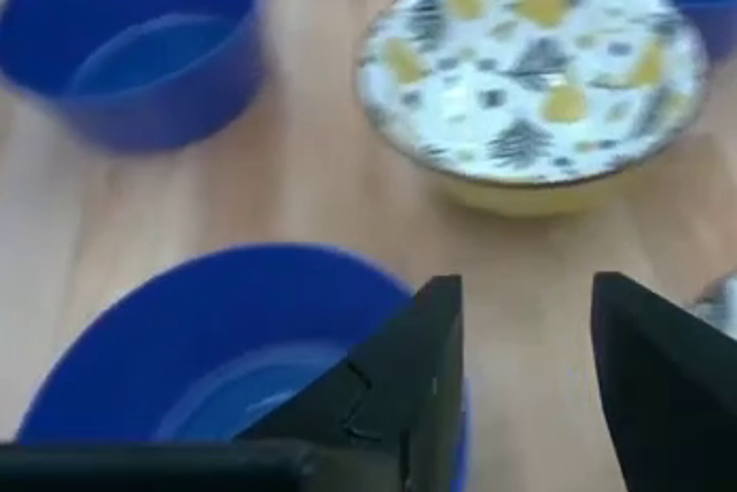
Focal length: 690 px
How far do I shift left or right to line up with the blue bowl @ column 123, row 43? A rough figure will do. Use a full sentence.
The left/right gap between the gripper fingers and the blue bowl @ column 123, row 43 measures 19 centimetres to the left.
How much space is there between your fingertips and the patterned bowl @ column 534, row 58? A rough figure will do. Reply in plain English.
Straight-line range from the fingertips to the patterned bowl @ column 534, row 58: 21 centimetres.
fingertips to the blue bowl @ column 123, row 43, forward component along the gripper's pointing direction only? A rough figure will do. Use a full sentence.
The along-axis distance from the fingertips to the blue bowl @ column 123, row 43 works out to 26 centimetres.
